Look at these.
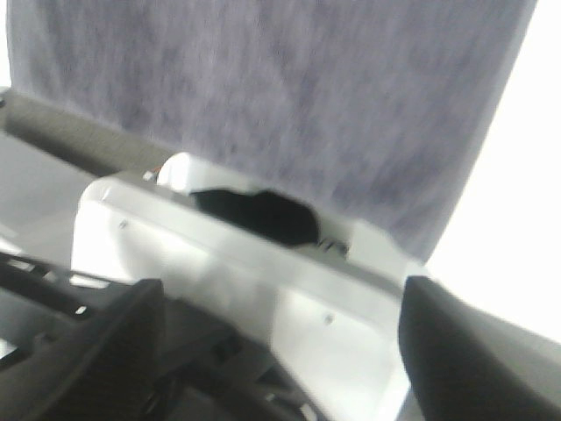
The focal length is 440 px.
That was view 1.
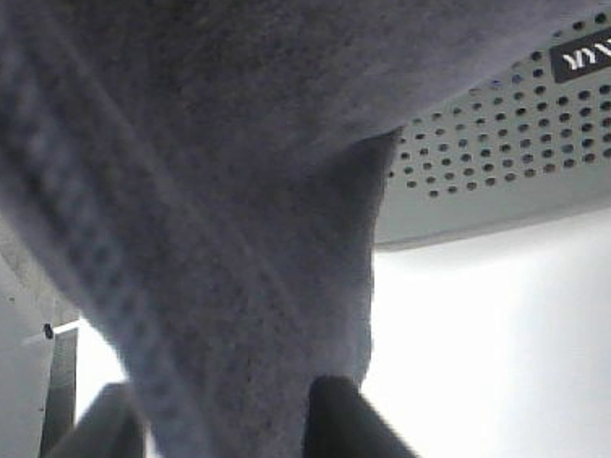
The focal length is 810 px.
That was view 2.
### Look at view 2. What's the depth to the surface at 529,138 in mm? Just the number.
439

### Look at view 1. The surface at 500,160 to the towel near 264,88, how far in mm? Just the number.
130

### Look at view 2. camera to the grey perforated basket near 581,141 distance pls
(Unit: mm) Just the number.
442

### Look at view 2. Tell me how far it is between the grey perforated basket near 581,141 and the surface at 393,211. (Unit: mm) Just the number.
103

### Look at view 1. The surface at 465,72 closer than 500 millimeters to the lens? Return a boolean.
true

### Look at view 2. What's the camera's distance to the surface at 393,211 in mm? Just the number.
467

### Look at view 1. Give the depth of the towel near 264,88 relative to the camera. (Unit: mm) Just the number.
249

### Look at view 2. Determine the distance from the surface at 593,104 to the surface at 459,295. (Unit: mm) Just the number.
117

